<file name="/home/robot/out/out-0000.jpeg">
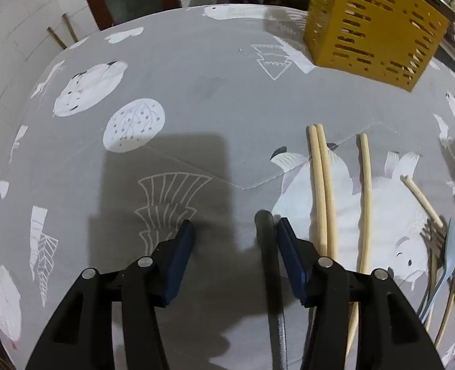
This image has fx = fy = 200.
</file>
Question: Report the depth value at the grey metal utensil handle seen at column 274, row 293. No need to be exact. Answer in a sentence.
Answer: The picture puts the grey metal utensil handle seen at column 274, row 293 at a depth of 0.10 meters.

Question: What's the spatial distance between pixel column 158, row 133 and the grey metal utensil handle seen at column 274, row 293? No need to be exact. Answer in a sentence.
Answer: Measured point to point, pixel column 158, row 133 and the grey metal utensil handle seen at column 274, row 293 are 0.14 meters apart.

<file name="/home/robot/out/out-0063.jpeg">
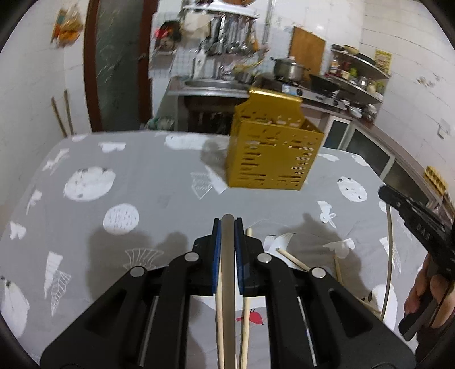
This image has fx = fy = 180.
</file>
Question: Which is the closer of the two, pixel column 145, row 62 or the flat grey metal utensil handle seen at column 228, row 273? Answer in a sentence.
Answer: Out of pixel column 145, row 62 and the flat grey metal utensil handle seen at column 228, row 273, closest to the camera is the flat grey metal utensil handle seen at column 228, row 273.

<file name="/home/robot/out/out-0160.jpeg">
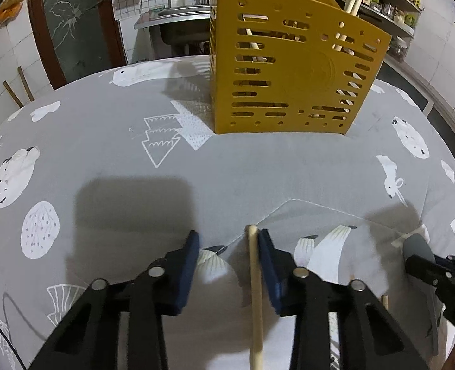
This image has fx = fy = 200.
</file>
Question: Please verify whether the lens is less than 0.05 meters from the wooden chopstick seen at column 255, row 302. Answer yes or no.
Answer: No

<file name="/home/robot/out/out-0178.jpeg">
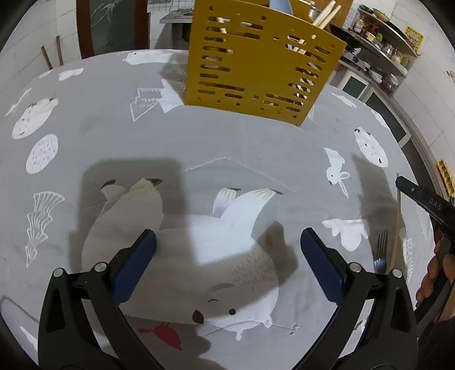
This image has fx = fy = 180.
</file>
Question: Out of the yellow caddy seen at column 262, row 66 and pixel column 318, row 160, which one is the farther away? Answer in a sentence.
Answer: Checking the yellow caddy seen at column 262, row 66 against pixel column 318, row 160, the farther from the camera turns out to be pixel column 318, row 160.

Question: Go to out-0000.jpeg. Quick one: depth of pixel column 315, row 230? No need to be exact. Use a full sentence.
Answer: The camera's distance to pixel column 315, row 230 comes out to 0.11 meters.

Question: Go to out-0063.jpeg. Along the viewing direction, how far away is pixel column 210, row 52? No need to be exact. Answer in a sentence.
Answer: Seen from the camera, pixel column 210, row 52 lies at a depth of 1.11 meters.

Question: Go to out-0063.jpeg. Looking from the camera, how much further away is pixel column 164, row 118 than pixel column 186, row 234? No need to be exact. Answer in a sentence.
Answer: From the viewpoint, pixel column 164, row 118 is farther than pixel column 186, row 234 by approximately 0.97 meters.

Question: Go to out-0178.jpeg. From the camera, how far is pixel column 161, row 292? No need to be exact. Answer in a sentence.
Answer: The camera sees pixel column 161, row 292 at a depth of 0.09 meters.

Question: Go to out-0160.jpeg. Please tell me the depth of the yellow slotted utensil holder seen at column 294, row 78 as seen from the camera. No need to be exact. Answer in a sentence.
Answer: From where the picture was taken, the yellow slotted utensil holder seen at column 294, row 78 is about 0.13 meters away.

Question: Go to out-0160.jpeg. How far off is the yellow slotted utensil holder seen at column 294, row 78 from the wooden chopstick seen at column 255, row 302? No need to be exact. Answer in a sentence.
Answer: In the real scene, the wooden chopstick seen at column 255, row 302 and the yellow slotted utensil holder seen at column 294, row 78 are separated by 0.16 meters, point to point.

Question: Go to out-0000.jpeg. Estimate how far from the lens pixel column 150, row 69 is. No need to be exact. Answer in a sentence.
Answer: Along the camera's viewing axis, pixel column 150, row 69 is 0.18 meters out.

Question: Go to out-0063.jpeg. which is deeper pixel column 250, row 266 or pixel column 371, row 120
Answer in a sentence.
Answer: For pixel column 250, row 266 versus pixel column 371, row 120, the deeper object is pixel column 371, row 120.

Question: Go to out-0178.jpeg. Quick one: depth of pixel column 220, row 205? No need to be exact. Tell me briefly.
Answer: Pixel column 220, row 205 sits 0.13 meters from the camera.

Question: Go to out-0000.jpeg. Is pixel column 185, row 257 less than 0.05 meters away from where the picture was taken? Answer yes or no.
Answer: No

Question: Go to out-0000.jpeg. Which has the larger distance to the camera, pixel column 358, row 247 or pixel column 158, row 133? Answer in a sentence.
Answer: As for pixel column 358, row 247 and pixel column 158, row 133, the farther away is pixel column 158, row 133.

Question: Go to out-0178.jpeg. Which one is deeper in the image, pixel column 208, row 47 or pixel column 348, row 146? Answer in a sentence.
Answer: Of pixel column 348, row 146 and pixel column 208, row 47, the camera is farther from pixel column 348, row 146.

